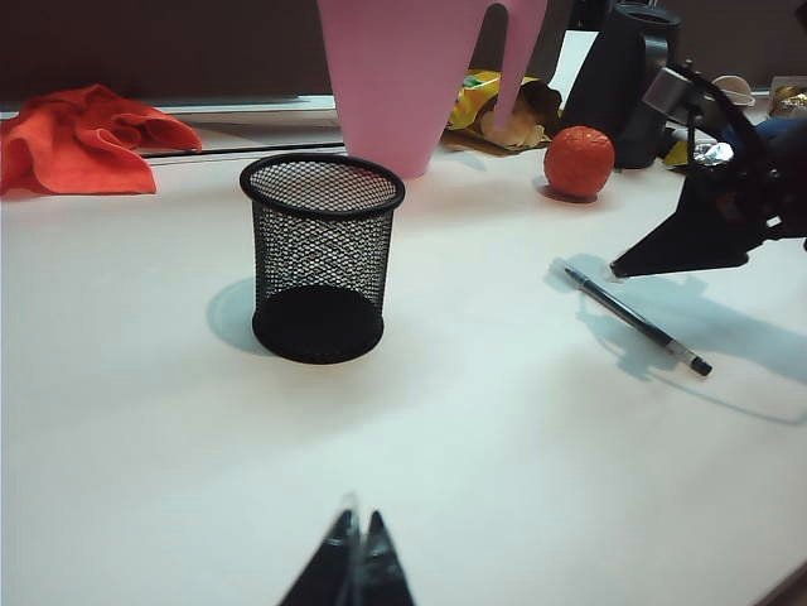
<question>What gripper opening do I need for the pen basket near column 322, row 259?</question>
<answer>75 mm</answer>
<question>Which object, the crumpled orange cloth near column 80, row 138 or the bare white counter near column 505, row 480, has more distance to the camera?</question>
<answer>The crumpled orange cloth</answer>
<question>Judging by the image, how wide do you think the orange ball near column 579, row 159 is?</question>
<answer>70 mm</answer>
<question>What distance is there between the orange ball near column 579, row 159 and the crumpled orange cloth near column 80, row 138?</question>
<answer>475 mm</answer>
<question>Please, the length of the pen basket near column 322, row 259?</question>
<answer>127 mm</answer>
